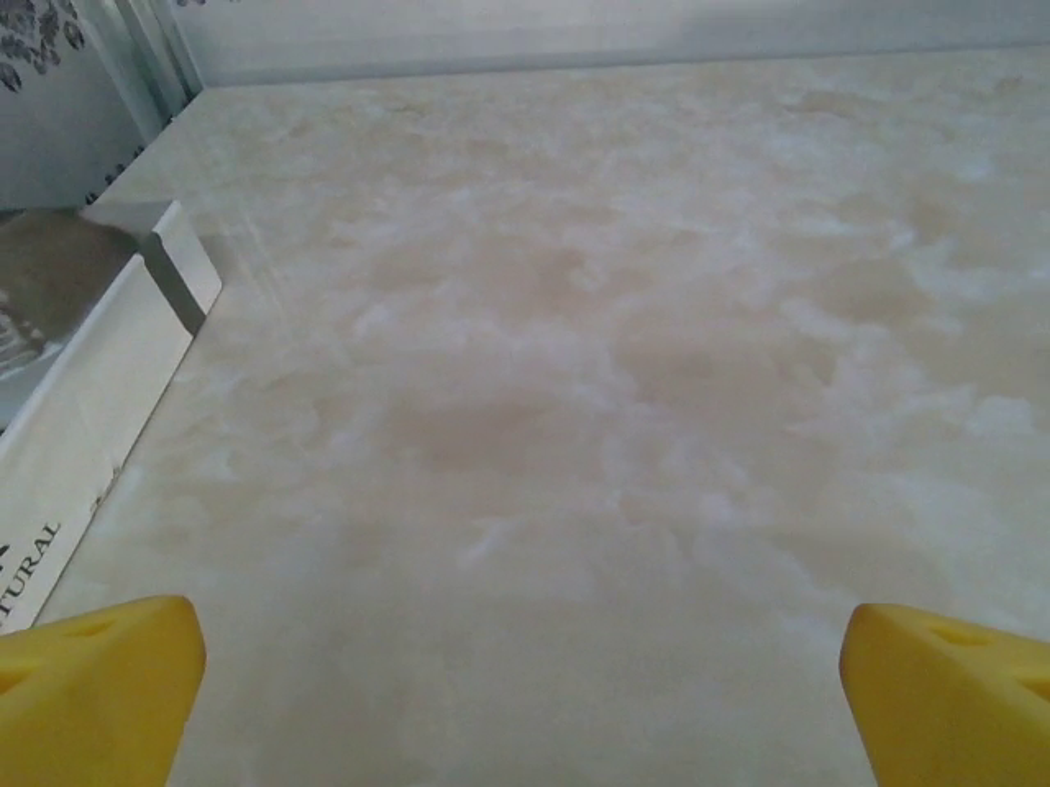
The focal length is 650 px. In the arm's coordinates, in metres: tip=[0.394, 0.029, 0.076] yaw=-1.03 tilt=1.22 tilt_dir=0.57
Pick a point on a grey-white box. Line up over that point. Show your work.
Grey-white box: at (66, 394)
Spot straight below the gripper: (536, 756)
Gap right in the image ≈ -0.129 m
Gap up in the image ≈ 0.084 m
Image right, in the arm's axes = (cos(yaw), sin(yaw)) = (cos(-1.03), sin(-1.03)) = (0.515, -0.857)
Image up, in the arm's axes = (-sin(yaw), cos(yaw)) = (0.857, 0.515)
Move = gap right × image right + gap up × image up = -0.129 × (0.515, -0.857) + 0.084 × (0.857, 0.515) = (0.006, 0.154) m
Goal = tip + move = (0.394, 0.029) + (0.006, 0.154) = (0.400, 0.183) m
Distance to move = √(0.006² + 0.154²) = 0.154 m
Lined up to begin with (within 0.02 m)? 0.154 ≥ 0.02, so no
